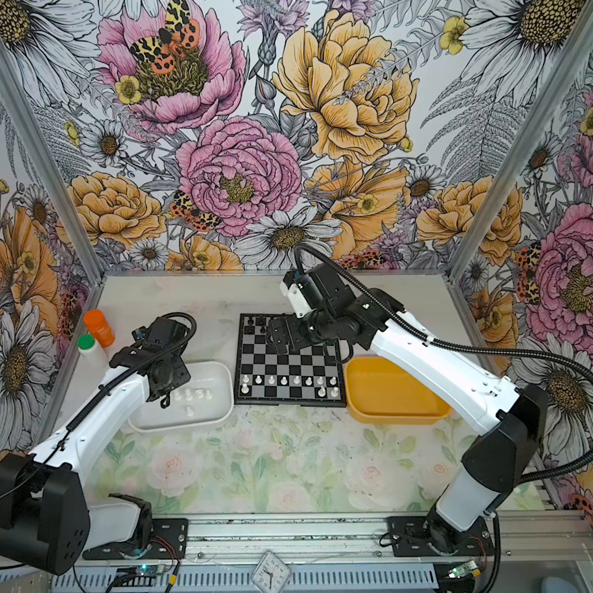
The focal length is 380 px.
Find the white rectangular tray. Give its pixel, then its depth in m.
(207, 399), 0.941 m
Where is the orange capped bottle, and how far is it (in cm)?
(96, 320), 97.8 cm
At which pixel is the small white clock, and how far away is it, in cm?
(270, 574), 69.5 cm
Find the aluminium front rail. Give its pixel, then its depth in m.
(556, 533), 0.766 m
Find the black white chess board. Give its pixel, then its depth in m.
(311, 376), 0.964 m
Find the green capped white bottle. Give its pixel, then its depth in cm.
(93, 355), 95.3 cm
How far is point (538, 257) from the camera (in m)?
0.916
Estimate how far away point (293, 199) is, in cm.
107.8
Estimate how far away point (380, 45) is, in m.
0.805
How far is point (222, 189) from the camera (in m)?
1.056
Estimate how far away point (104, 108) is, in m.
0.891
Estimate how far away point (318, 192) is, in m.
1.066
